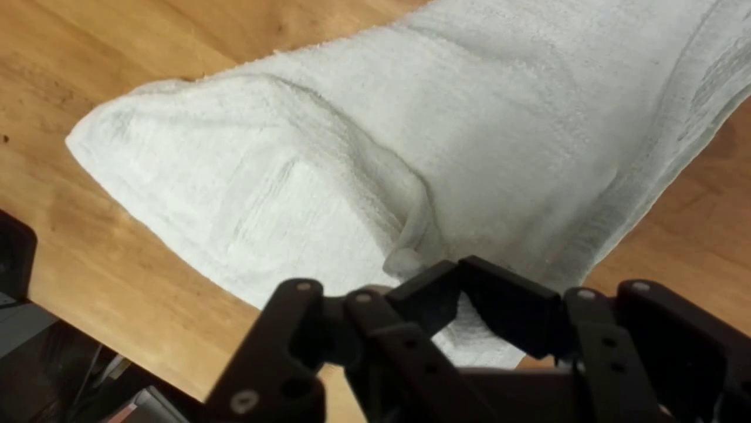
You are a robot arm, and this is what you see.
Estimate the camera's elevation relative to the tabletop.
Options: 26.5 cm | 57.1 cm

26.5 cm

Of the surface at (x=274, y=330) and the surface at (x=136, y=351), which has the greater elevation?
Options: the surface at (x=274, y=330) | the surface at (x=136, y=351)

the surface at (x=274, y=330)

